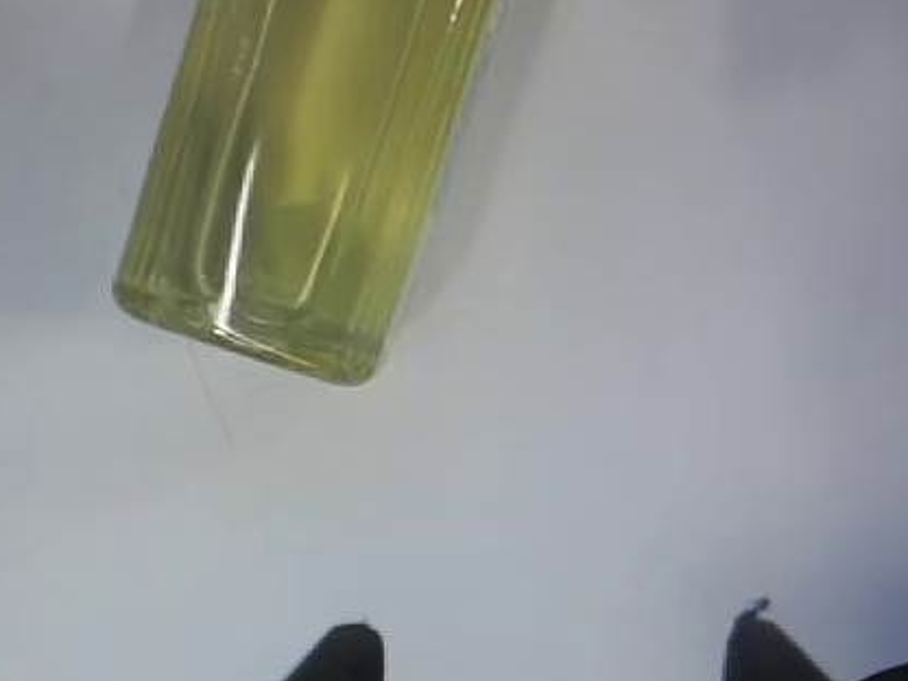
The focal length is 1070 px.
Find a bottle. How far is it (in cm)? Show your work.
Pixel: (330, 57)
Opposite edges: (178, 76), (445, 160)
Apparent span = sqrt((445 - 178)**2 + (160 - 76)**2) = 280 px
Actual span ~ 5.7 cm
Depth = focal length * actual span / apparent span = 1070 * 5.7 / 280 = 21.8 cm
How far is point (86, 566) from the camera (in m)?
0.293
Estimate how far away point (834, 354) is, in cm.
30.1
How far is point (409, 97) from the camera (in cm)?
22.8
